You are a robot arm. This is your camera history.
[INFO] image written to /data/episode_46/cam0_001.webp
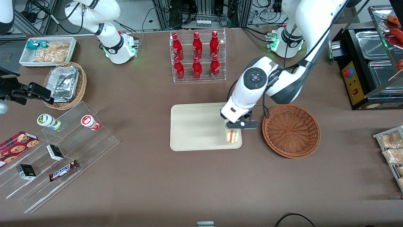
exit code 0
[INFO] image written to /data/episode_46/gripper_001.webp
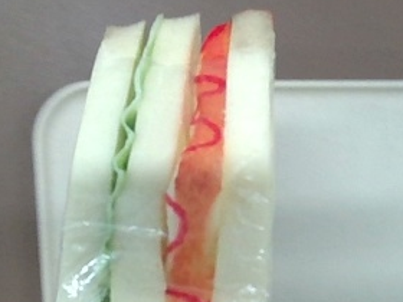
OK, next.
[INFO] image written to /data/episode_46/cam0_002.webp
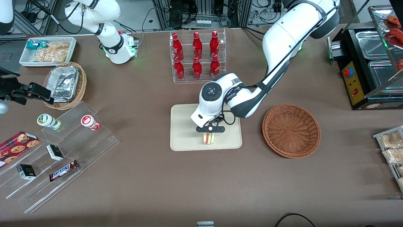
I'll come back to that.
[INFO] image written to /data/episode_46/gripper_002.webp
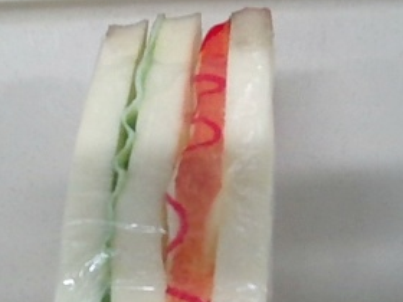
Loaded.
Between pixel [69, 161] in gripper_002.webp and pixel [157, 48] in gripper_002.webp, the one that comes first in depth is pixel [157, 48] in gripper_002.webp.
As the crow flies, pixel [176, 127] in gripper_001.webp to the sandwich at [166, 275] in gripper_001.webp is 3.4 cm.
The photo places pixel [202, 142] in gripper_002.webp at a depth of 11.8 cm.
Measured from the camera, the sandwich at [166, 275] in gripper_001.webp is 11.6 cm away.
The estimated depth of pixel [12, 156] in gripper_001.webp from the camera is 32.5 cm.
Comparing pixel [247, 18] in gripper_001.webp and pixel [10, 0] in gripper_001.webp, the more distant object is pixel [10, 0] in gripper_001.webp.
